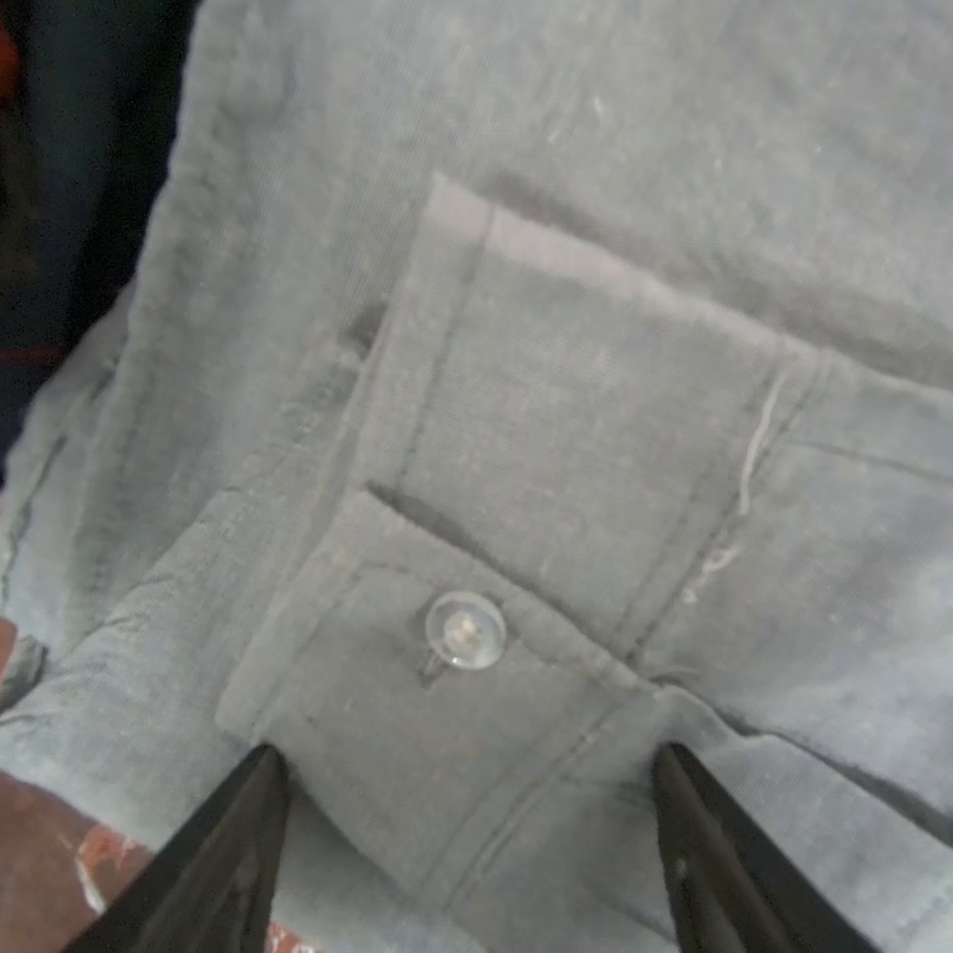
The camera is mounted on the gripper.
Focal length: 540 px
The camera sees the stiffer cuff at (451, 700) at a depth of 9 centimetres.
